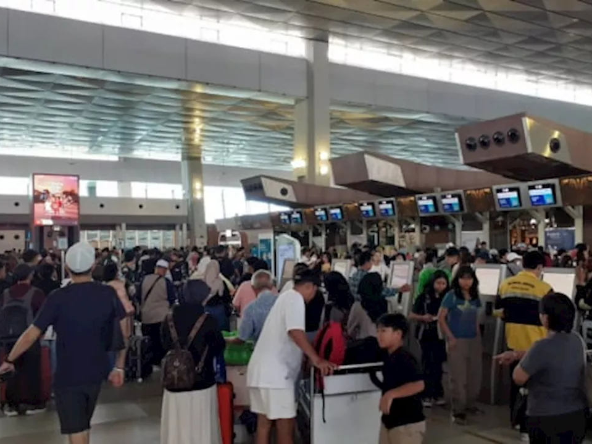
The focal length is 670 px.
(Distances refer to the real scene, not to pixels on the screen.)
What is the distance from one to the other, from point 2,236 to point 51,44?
53.7ft

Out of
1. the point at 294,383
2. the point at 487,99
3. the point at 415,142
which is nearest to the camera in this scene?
the point at 294,383

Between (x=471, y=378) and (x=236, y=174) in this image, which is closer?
(x=471, y=378)

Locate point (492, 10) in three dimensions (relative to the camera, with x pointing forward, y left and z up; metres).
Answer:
(16.36, -4.85, 5.20)

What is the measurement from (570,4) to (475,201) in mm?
5547

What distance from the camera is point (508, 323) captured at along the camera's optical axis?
5.96 m

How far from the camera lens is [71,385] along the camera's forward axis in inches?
167

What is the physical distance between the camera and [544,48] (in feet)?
65.0

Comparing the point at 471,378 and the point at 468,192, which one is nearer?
the point at 471,378

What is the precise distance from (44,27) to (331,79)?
27.1 feet

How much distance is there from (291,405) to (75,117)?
23.5 metres

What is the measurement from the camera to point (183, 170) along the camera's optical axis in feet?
114

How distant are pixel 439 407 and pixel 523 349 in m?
1.56

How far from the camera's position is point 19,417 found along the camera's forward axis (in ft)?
23.3

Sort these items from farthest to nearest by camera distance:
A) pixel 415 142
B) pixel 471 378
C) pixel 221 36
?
pixel 415 142, pixel 221 36, pixel 471 378

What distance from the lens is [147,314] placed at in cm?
859

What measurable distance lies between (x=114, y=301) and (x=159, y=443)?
210 cm

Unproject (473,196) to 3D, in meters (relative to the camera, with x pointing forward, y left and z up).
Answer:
(14.71, -3.93, 0.57)

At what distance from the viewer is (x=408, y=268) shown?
9069 mm

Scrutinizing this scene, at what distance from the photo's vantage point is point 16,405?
721 centimetres

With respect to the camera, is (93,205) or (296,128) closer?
(296,128)

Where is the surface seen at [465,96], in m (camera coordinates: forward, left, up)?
(23.17, -5.91, 4.36)

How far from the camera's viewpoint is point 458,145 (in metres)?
12.4
